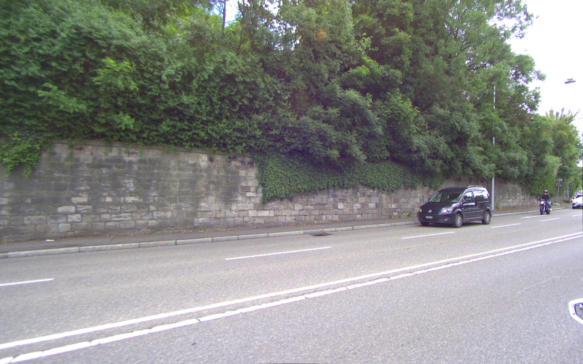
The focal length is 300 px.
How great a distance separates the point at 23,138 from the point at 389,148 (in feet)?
50.3

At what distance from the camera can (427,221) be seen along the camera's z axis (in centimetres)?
1472

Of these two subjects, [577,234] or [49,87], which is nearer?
[49,87]

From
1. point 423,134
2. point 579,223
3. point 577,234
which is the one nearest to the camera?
point 577,234

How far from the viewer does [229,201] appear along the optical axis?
11.6 meters

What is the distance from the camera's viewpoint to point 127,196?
9.92 metres

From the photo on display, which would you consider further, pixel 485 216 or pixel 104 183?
pixel 485 216

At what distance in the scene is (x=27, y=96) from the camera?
8.45 metres

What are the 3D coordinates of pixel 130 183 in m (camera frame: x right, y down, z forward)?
(-5.45, 0.00, 9.96)

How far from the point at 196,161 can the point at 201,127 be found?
1.24 metres

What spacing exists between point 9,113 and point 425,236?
12.8 meters

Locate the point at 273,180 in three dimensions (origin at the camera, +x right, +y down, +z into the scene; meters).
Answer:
(-0.86, -0.15, 12.43)

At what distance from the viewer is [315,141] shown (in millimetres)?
12604

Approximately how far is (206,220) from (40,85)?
624cm

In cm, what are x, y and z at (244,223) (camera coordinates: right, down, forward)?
(-195, 148, 1183)

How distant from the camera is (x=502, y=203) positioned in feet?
81.7

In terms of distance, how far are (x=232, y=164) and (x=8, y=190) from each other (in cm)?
666

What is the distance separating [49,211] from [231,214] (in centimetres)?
555

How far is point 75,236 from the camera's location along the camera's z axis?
29.0 ft

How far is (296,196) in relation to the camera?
522 inches

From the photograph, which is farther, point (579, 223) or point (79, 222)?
point (579, 223)

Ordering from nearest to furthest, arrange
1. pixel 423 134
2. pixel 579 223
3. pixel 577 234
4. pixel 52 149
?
pixel 52 149 < pixel 577 234 < pixel 579 223 < pixel 423 134

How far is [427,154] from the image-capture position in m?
17.6
